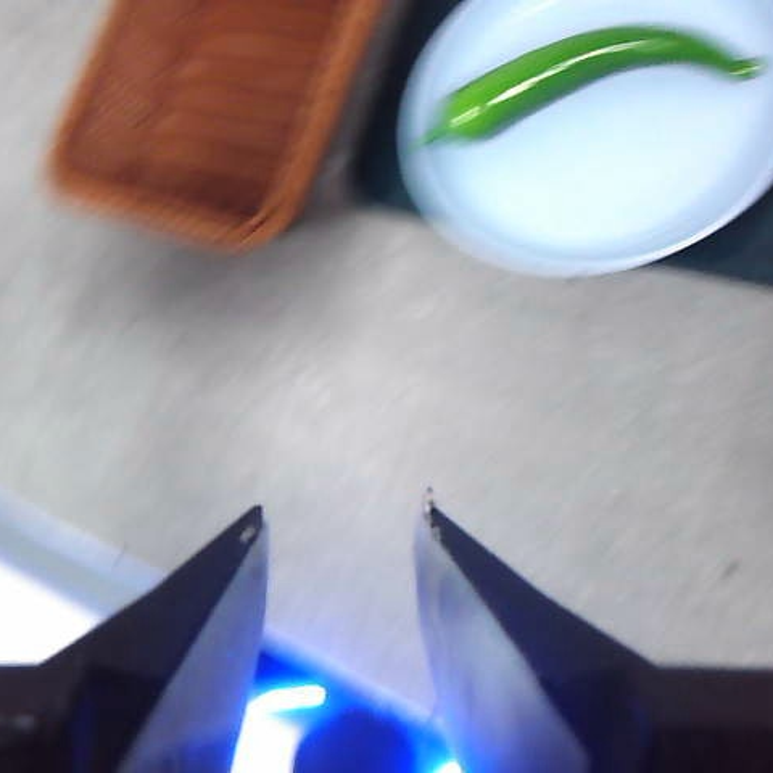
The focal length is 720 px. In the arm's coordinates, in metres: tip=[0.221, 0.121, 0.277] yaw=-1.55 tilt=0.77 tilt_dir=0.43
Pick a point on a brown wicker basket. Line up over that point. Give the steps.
Brown wicker basket: pixel (198, 121)
Where the gripper would land: (525, 592)
Offset right in the image: about -0.199 m
Offset up in the image: about 0.315 m
Image right, in the arm's axes = (cos(yaw), sin(yaw)) = (cos(-1.55), sin(-1.55)) = (0.021, -1.000)
Image up, in the arm's axes = (-sin(yaw), cos(yaw)) = (1.000, 0.021)
Move = offset right * image right + offset up * image up = -0.199 * (0.021, -1.000) + 0.315 * (1.000, 0.021) = (0.311, 0.206) m
Target = tip + move = (0.221, 0.121) + (0.311, 0.206) = (0.532, 0.327) m
Distance to move = sqrt(0.311^2 + 0.206^2) = 0.373 m
Lined up before the move (within 0.02 m)? 0.373 >= 0.02, so no
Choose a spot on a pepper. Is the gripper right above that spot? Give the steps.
Pepper: pixel (564, 65)
Where the gripper would land: (525, 592)
Offset right in the image: about 0.044 m
Offset up in the image: about 0.270 m
Image right, in the arm's axes = (cos(yaw), sin(yaw)) = (cos(-1.55), sin(-1.55)) = (0.021, -1.000)
Image up, in the arm's axes = (-sin(yaw), cos(yaw)) = (1.000, 0.021)
Move = offset right * image right + offset up * image up = 0.044 * (0.021, -1.000) + 0.270 * (1.000, 0.021) = (0.271, -0.038) m
Target = tip + move = (0.221, 0.121) + (0.271, -0.038) = (0.492, 0.083) m
Distance to move = sqrt(0.271^2 + (-0.038)^2) = 0.274 m
Lined up (within 0.02 m)? 0.274 >= 0.02, so no
